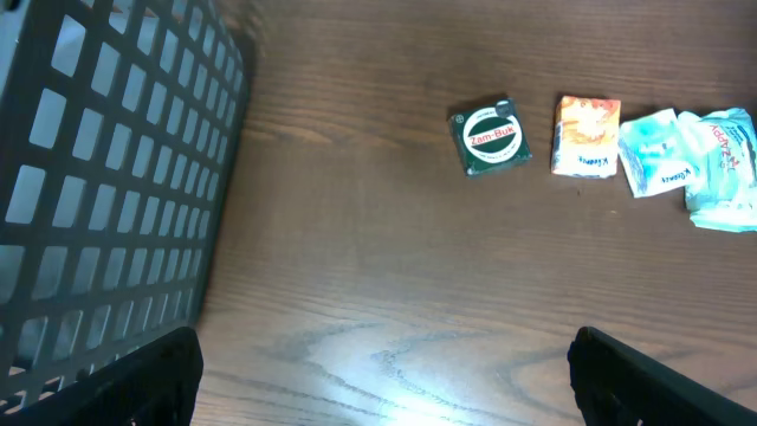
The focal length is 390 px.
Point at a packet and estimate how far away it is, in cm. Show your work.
Pixel: (584, 155)
Edges: (583, 177), (590, 100)
Size in pixels = √((590 − 583)² + (177 − 100)²) = 77 px
Physical size ≈ 7.5 cm
Distance from the camera = focal length × physical size ÷ size in pixels = 390 × 7.5 ÷ 77 = 38.0 cm
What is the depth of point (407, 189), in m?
0.396
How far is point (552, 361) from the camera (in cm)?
36.6
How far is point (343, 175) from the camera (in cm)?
40.2
